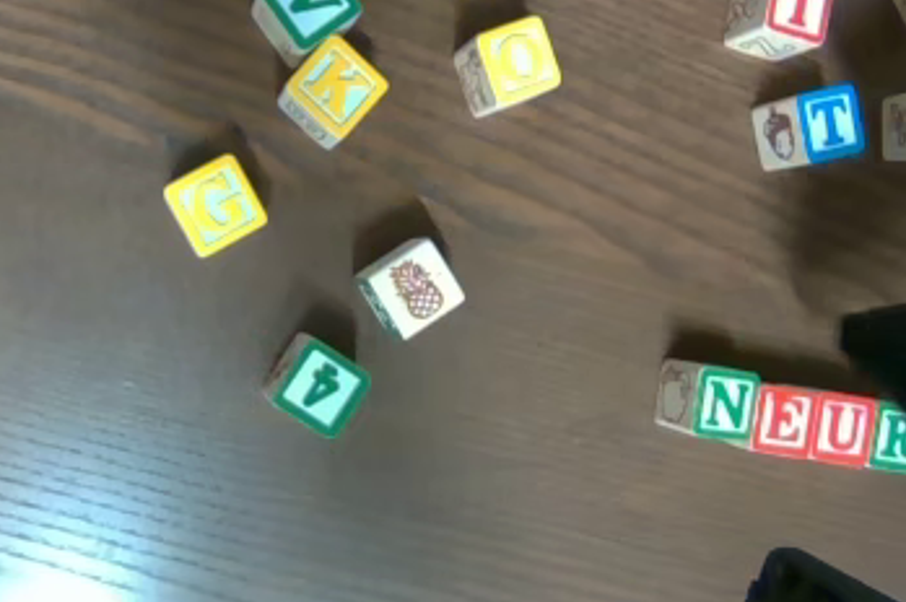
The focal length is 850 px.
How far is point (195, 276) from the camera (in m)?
0.346
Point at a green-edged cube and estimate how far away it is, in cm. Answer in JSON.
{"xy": [315, 385], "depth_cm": 32.7}
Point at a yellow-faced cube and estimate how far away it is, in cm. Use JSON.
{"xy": [216, 208], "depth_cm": 31.7}
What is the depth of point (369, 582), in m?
0.364
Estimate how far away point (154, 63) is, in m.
0.340
